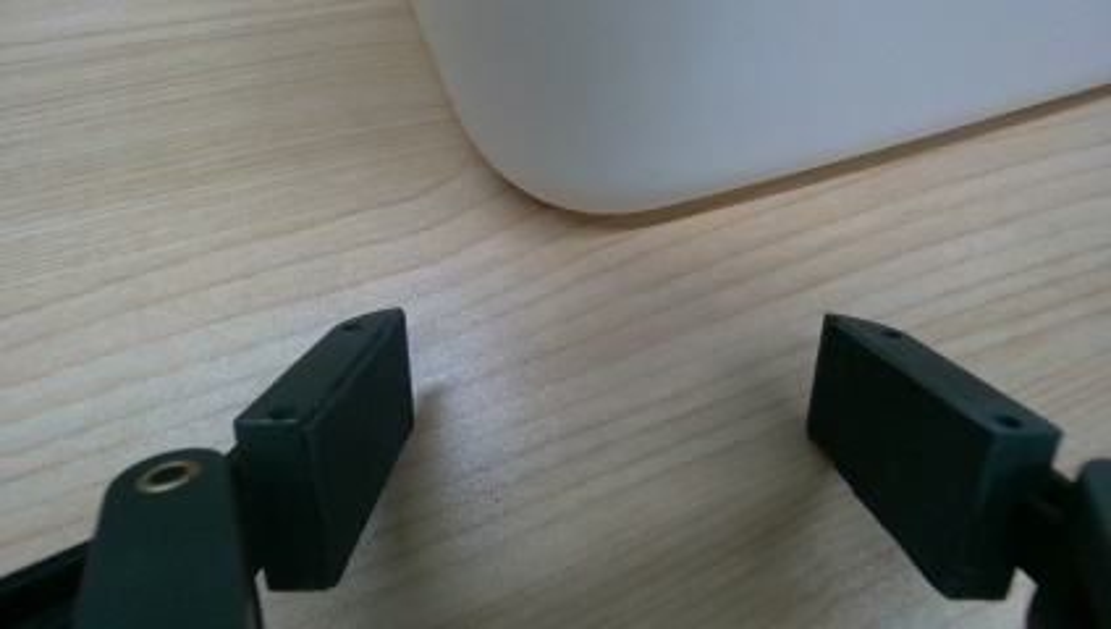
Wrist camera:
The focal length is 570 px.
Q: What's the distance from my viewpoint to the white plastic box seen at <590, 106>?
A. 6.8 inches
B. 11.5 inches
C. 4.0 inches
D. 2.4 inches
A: C. 4.0 inches
